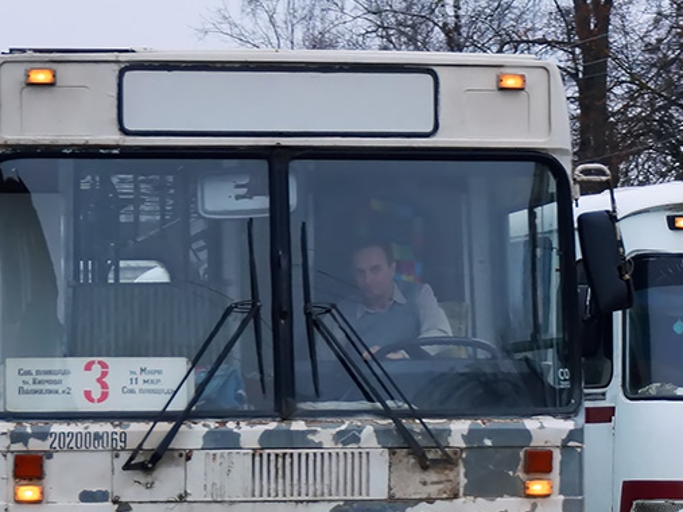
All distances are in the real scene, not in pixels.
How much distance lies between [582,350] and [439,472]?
33.2 inches

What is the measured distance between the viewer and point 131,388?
9604 mm

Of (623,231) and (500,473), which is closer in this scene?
(500,473)

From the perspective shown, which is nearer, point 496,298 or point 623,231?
point 496,298

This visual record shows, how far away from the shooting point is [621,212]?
1578 cm

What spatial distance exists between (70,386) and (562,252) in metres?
2.09

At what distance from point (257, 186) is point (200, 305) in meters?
0.55

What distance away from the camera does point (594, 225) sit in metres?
10.1

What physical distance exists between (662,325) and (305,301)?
5.96 meters

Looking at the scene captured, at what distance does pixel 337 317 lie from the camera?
973 cm

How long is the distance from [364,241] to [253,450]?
961mm

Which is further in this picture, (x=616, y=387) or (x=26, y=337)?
(x=616, y=387)

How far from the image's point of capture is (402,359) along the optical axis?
32.2 ft

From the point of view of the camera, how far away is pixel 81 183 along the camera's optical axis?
9.74 metres

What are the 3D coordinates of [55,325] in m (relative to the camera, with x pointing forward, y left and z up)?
(9.65, 1.12, -0.27)

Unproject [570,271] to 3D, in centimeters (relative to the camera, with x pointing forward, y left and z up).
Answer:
(1007, -94, -6)

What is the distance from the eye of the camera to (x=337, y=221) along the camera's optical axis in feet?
32.3

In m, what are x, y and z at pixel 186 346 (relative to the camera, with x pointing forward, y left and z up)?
(9.66, 0.61, -0.36)

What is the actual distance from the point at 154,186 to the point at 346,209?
0.78m

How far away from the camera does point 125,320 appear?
9.64m

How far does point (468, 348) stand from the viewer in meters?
9.92
